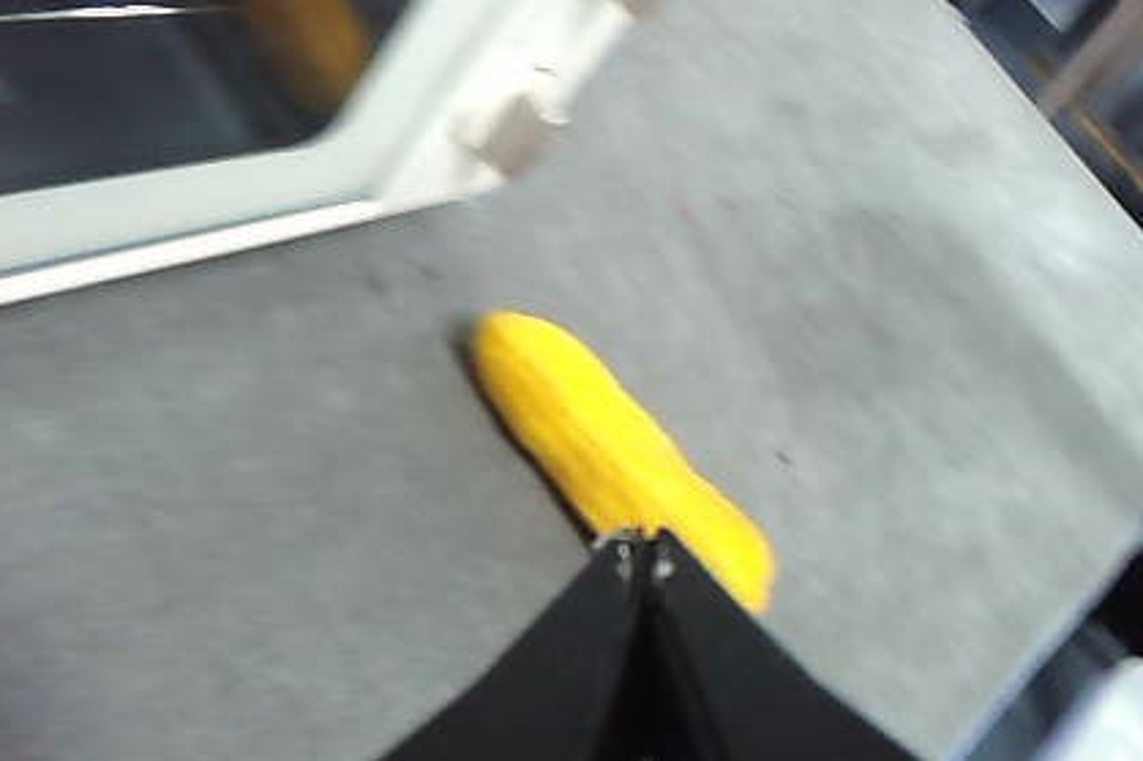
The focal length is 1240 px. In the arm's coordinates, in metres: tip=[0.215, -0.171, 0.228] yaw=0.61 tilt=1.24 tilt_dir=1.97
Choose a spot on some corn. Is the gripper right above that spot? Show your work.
Corn: pixel (609, 448)
Where the gripper would land: below the picture
Gap right in the picture ≈ 0.095 m
Gap up in the picture ≈ 0.197 m
Picture right, in the arm's axes = (cos(yaw), sin(yaw)) = (cos(0.61), sin(0.61)) = (0.820, 0.573)
Picture up, in the arm's axes = (-sin(yaw), cos(yaw)) = (-0.573, 0.820)
Move = gap right * picture right + gap up * picture up = 0.095 * (0.820, 0.573) + 0.197 * (-0.573, 0.820) = (-0.035, 0.216) m
New position = tip + move = (0.215, -0.171) + (-0.035, 0.216) = (0.180, 0.045) m
Length of the move = sqrt((-0.035)^2 + 0.216^2) = 0.219 m
Lined up (within 0.02 m)? 0.219 >= 0.02, so no
